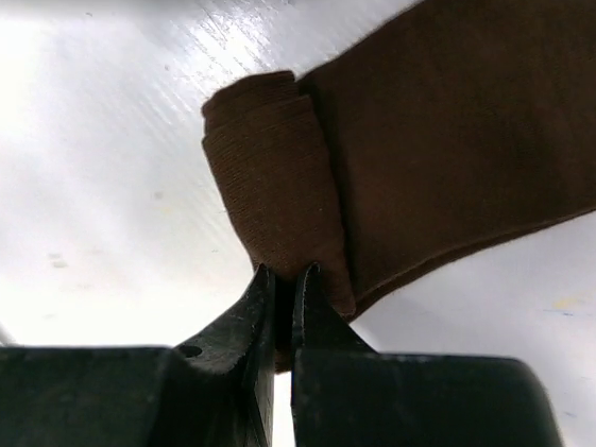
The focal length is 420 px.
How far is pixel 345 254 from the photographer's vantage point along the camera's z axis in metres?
0.145

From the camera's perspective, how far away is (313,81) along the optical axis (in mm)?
137

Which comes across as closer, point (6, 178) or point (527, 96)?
point (527, 96)

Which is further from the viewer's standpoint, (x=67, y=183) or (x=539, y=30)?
(x=67, y=183)

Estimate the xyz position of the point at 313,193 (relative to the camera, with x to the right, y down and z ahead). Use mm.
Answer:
(5, -9, 132)

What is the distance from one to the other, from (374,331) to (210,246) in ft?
0.251

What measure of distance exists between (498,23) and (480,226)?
0.192 feet

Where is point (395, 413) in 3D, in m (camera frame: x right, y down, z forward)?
(0.007, 0.014, 0.031)

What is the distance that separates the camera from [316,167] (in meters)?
0.132

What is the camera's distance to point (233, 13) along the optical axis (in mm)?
143

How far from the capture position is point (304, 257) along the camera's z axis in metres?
0.132

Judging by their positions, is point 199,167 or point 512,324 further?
point 199,167

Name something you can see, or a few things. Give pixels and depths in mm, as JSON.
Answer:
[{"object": "tight roll", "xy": [270, 198], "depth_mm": 129}, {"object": "dark brown sock", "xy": [466, 130], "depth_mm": 123}]

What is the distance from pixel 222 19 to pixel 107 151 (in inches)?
3.13

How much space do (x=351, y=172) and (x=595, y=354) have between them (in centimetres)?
10.0

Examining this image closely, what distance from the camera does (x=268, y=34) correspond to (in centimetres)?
14.1

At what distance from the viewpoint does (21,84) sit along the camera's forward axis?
0.622 ft

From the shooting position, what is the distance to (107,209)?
0.641 ft
